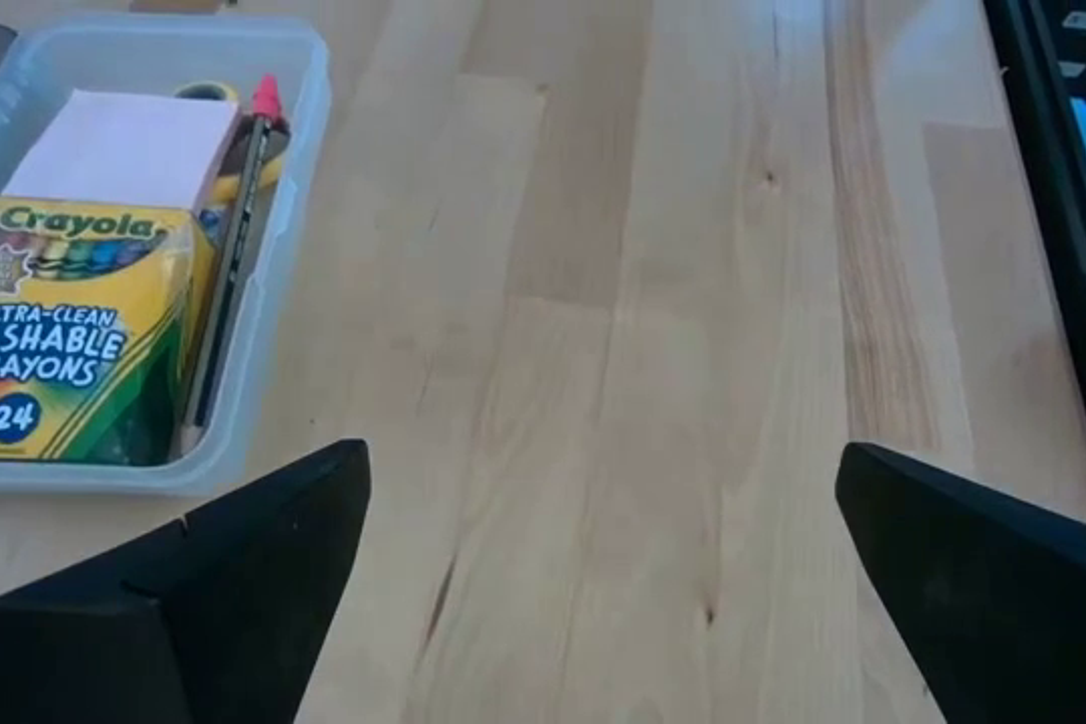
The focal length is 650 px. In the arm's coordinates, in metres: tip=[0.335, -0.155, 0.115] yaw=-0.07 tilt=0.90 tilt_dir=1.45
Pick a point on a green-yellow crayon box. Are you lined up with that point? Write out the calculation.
Green-yellow crayon box: at (49, 379)
Going straight down, the gripper lands at: (546, 621)
Offset right in the picture ≈ -0.165 m
Offset up in the picture ≈ 0.066 m
Picture right, in the arm's axes = (cos(yaw), sin(yaw)) = (cos(-0.07), sin(-0.07)) = (0.998, -0.070)
Picture up, in the arm's axes = (-sin(yaw), cos(yaw)) = (0.070, 0.998)
Move = offset right × picture right + offset up × picture up = -0.165 × (0.998, -0.070) + 0.066 × (0.070, 0.998) = (-0.160, 0.077) m
Target = tip + move = (0.335, -0.155) + (-0.160, 0.077) = (0.175, -0.078) m
Distance to move = √((-0.160)² + 0.077²) = 0.178 m
Lined up (within 0.02 m)? 0.178 ≥ 0.02, so no
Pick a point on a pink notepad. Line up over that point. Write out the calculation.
Pink notepad: at (129, 147)
Going straight down, the gripper lands at: (546, 621)
Offset right in the picture ≈ -0.182 m
Offset up in the picture ≈ 0.185 m
Picture right, in the arm's axes = (cos(yaw), sin(yaw)) = (cos(-0.07), sin(-0.07)) = (0.998, -0.070)
Picture up, in the arm's axes = (-sin(yaw), cos(yaw)) = (0.070, 0.998)
Move = offset right × picture right + offset up × picture up = -0.182 × (0.998, -0.070) + 0.185 × (0.070, 0.998) = (-0.169, 0.197) m
Target = tip + move = (0.335, -0.155) + (-0.169, 0.197) = (0.166, 0.042) m
Distance to move = √((-0.169)² + 0.197²) = 0.260 m
Already lined up (within 0.02 m)? 0.260 ≥ 0.02, so no
